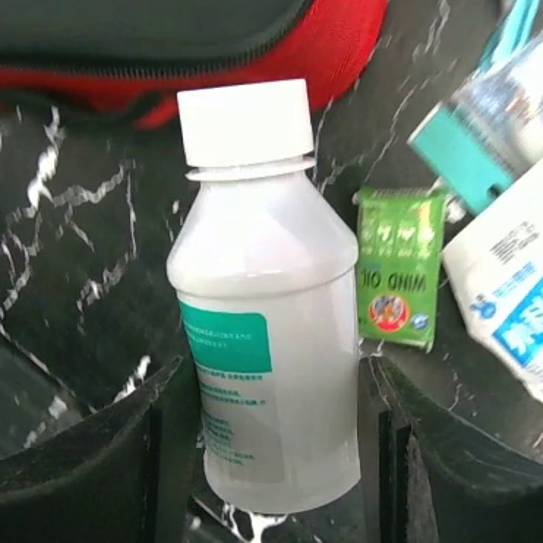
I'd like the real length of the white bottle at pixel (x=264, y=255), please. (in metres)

0.097

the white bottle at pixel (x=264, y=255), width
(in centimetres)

3.9

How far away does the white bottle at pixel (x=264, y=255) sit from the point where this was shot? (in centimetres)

11.8

